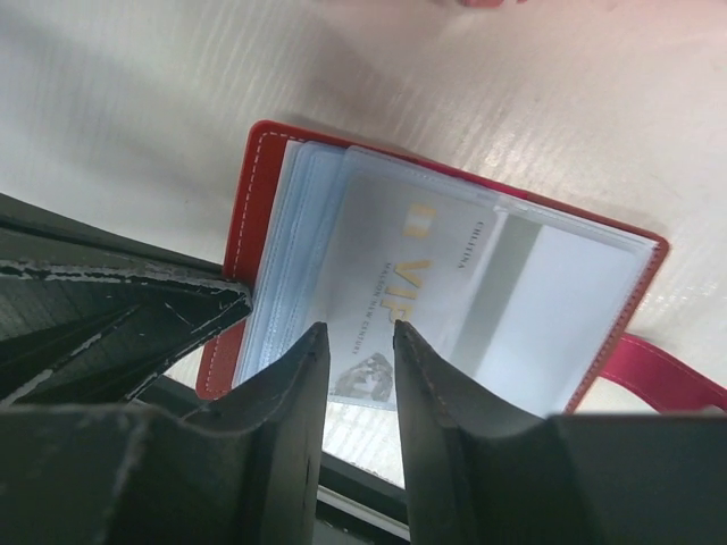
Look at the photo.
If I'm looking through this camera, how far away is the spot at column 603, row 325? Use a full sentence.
In this image, the depth of the spot at column 603, row 325 is roughly 18.2 cm.
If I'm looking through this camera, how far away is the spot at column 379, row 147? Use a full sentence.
In this image, the depth of the spot at column 379, row 147 is roughly 16.7 cm.
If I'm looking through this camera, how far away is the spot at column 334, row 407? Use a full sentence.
In this image, the depth of the spot at column 334, row 407 is roughly 20.2 cm.
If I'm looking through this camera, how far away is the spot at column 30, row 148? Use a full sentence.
In this image, the depth of the spot at column 30, row 148 is roughly 17.0 cm.
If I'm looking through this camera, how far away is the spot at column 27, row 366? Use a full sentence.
In this image, the depth of the spot at column 27, row 366 is roughly 10.3 cm.
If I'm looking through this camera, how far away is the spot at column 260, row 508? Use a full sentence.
In this image, the depth of the spot at column 260, row 508 is roughly 6.1 cm.
